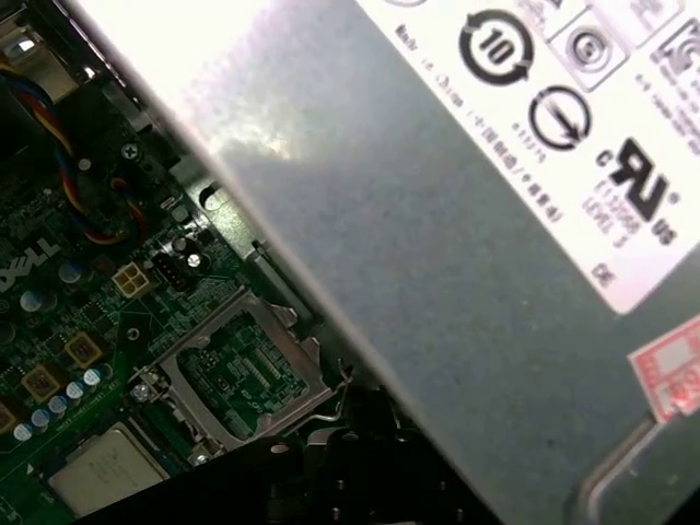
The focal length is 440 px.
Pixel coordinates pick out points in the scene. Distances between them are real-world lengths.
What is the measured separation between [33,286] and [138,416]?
0.063 metres

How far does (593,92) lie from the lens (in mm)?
38

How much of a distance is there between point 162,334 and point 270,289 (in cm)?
4.5

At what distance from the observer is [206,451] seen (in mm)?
165

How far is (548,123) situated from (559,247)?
1.1 cm

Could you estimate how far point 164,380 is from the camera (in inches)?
6.42

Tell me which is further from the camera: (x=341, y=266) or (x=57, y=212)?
(x=57, y=212)

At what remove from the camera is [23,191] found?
0.164 meters

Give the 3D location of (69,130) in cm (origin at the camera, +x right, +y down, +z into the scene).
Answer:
(-9.9, -5.0, 15.2)

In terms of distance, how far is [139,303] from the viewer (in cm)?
16.7

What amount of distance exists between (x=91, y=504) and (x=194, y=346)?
0.227 ft

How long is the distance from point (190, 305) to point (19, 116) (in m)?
0.083

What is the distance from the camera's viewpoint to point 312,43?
0.035 m

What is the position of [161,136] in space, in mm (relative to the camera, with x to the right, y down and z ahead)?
(-77, -56, 179)

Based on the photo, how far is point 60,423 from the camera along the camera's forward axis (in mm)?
161

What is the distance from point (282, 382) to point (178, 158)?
10.2 centimetres

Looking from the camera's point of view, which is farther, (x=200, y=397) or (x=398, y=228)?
(x=200, y=397)

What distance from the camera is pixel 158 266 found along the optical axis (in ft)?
0.523

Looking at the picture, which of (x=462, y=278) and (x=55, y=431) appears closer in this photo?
(x=462, y=278)

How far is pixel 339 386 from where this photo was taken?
175 mm

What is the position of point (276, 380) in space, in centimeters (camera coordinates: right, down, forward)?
(-2.8, 4.3, 17.2)
